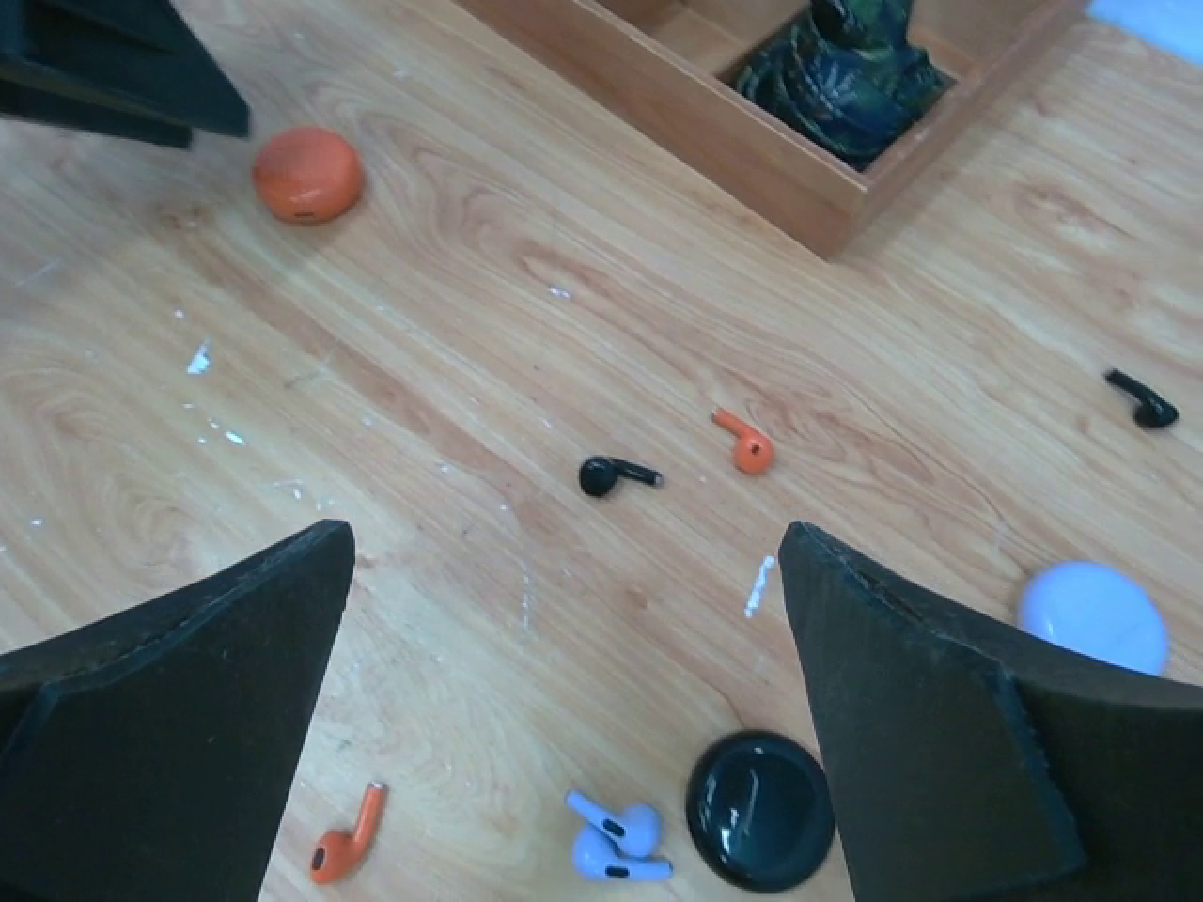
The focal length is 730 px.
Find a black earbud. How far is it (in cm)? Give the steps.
Location: (598, 470)
Endpoints: (579, 477), (662, 477)
Span in pixels = 662 - 579 = 83 px
Real span ~ 3.3 cm
Depth = focal length * real span / span in pixels = 730 * 3.3 / 83 = 29.0 cm
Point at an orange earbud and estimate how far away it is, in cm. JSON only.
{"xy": [341, 850], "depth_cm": 23.5}
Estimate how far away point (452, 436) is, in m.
0.304
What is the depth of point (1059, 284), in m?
0.348
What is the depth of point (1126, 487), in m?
0.306
